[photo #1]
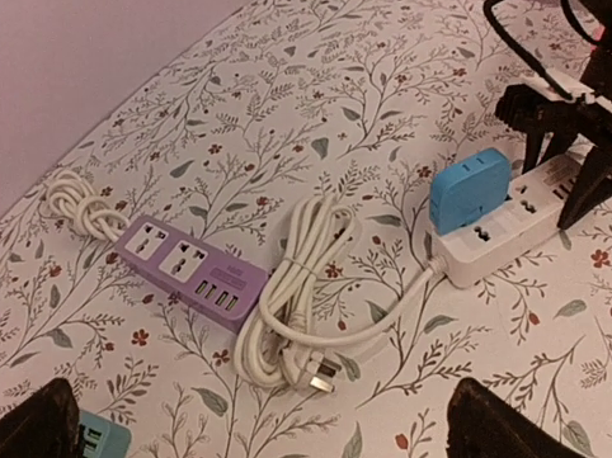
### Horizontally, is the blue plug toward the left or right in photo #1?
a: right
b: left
a: right

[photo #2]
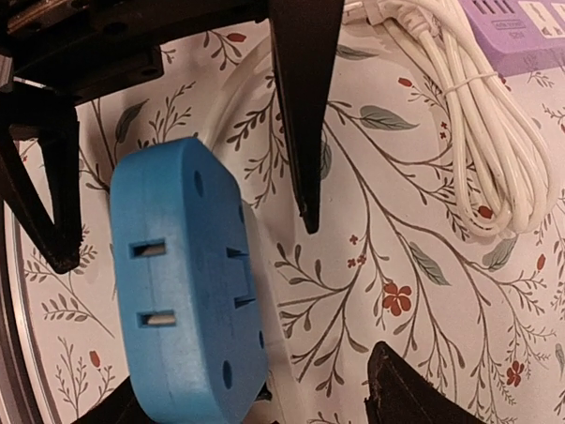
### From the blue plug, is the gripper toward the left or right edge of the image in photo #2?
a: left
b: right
b: right

